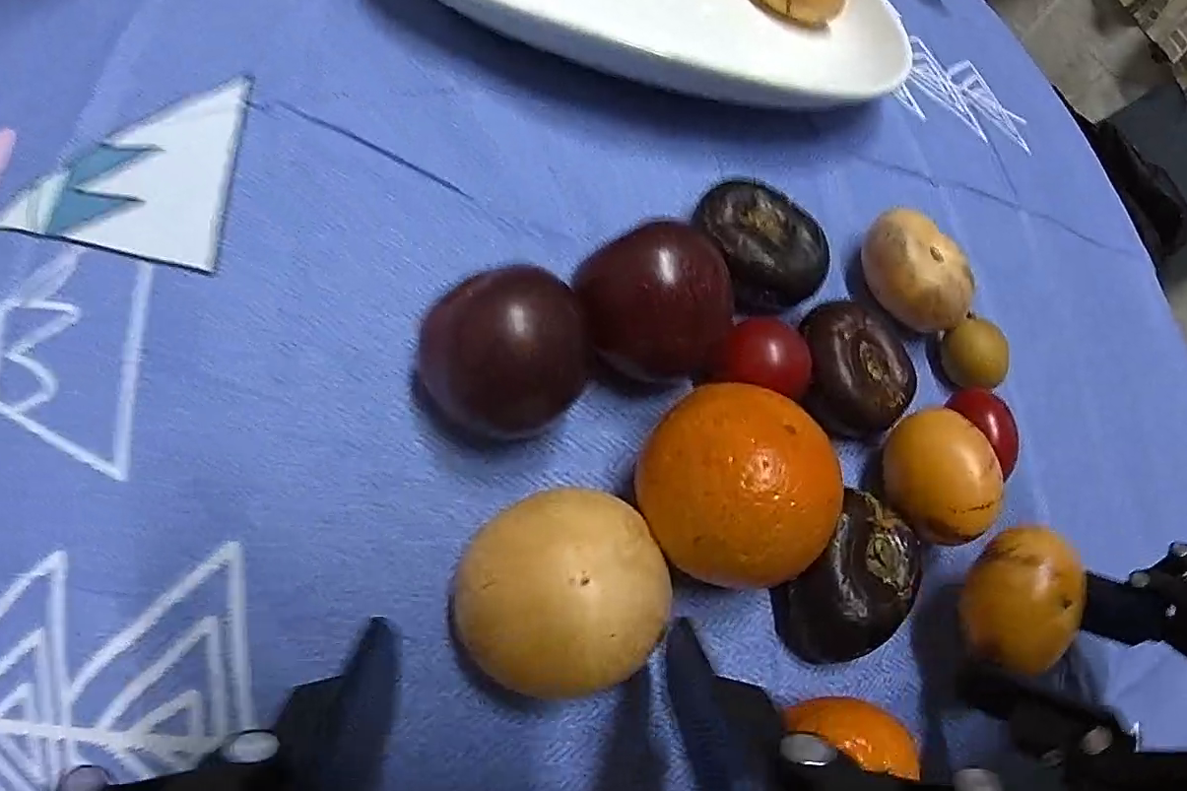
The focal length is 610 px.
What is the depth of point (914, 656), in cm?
15.0
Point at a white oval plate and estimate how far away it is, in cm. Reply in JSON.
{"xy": [628, 20], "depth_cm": 19.1}
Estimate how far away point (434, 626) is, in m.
0.134
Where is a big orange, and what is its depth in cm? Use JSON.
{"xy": [739, 485], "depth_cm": 11.2}
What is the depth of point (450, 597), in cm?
13.6
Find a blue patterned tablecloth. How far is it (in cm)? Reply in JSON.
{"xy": [294, 300], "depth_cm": 14.8}
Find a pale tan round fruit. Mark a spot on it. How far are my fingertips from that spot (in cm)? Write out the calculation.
Where the fingertips would meet: at (531, 635), depth ≈ 13.1 cm
Pale tan round fruit: at (561, 591), depth ≈ 11.1 cm
Forward = object depth - fingertip depth = 11.1 - 13.1 = -2.0 cm
Right of the fingertips ≈ 0.6 cm
Down from the fingertips ≈ -1.4 cm
Straight-line distance = sqrt(forward^2 + right^2 + down^2) = sqrt((-2.0)^2 + 0.6^2 + (-1.4)^2) = 2.5 cm
